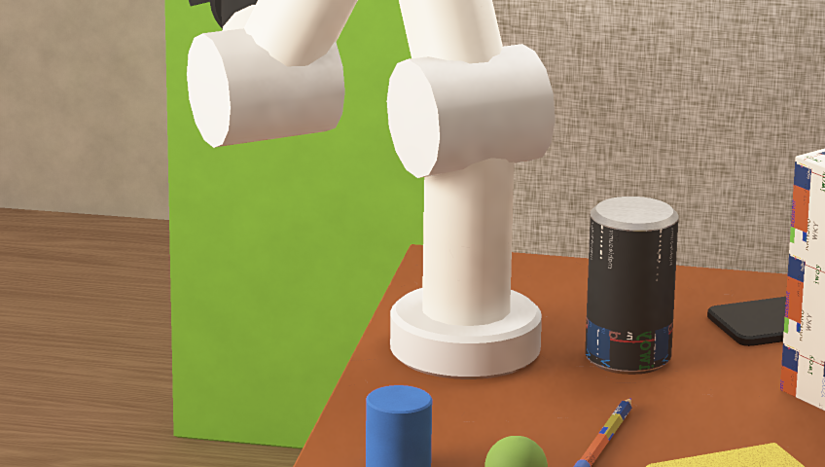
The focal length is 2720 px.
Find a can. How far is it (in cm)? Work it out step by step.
Position in the image: (630, 284)
Edge pixels: (628, 374), (635, 197)
Apparent size = sqrt((635 - 628)^2 + (374 - 197)^2) = 177 px
Actual size ≈ 13.3 cm
Distance = focal length * actual size / apparent size = 2720 * 13.3 / 177 = 204.4 cm
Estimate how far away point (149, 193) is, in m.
4.486
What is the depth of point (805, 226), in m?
1.974
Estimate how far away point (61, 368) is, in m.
3.925
